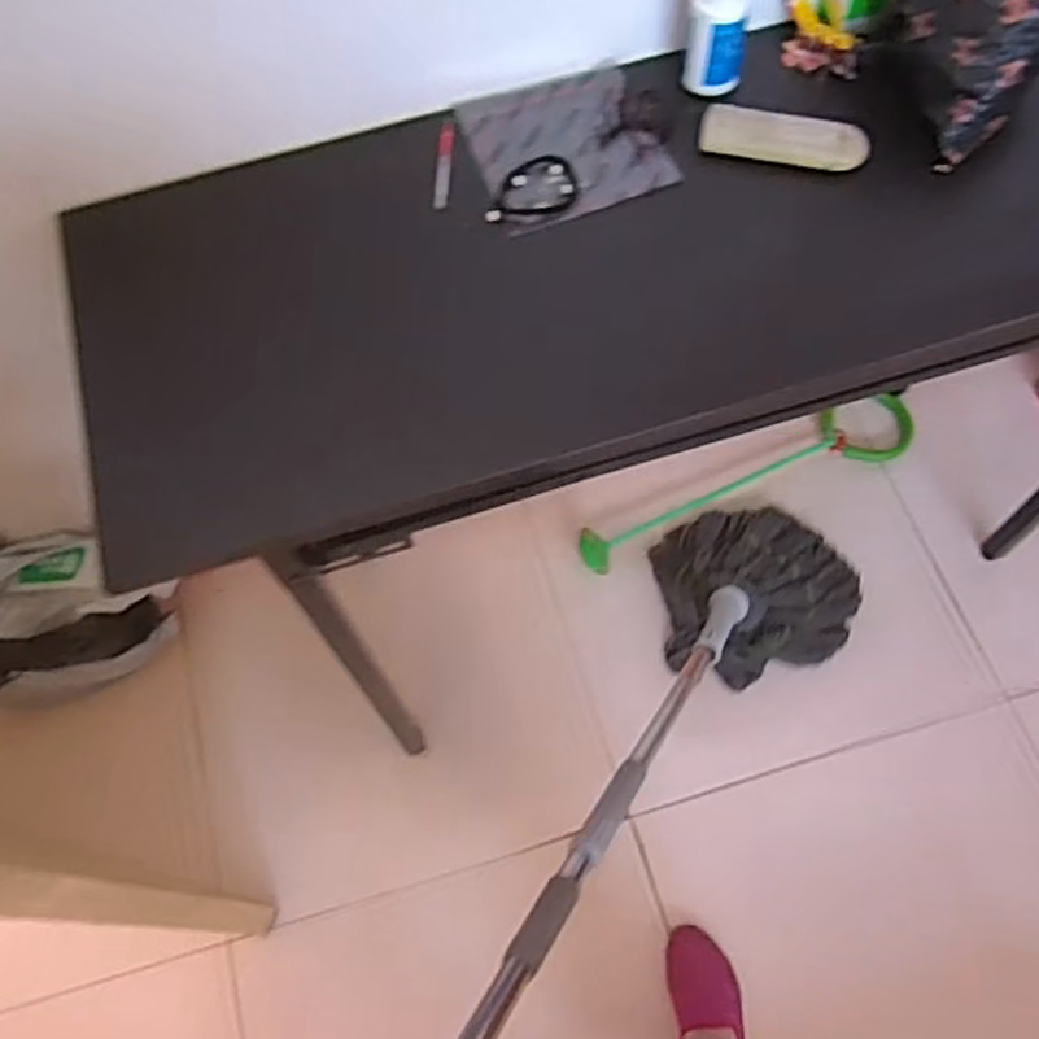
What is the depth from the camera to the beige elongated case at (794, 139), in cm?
78.5
